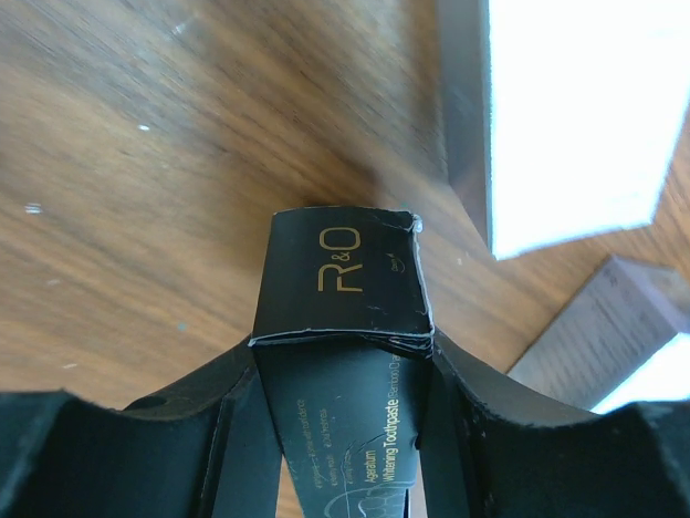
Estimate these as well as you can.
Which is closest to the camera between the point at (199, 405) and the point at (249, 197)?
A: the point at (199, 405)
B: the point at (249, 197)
A
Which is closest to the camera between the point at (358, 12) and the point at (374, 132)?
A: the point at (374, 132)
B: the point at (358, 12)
B
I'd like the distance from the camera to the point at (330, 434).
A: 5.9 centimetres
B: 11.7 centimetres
B
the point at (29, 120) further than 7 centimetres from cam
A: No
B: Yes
B
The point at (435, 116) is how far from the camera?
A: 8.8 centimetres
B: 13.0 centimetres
B
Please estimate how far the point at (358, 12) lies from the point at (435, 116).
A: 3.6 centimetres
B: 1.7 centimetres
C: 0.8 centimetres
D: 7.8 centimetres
A
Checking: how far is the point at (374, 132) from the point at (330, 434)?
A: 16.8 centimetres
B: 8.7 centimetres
B
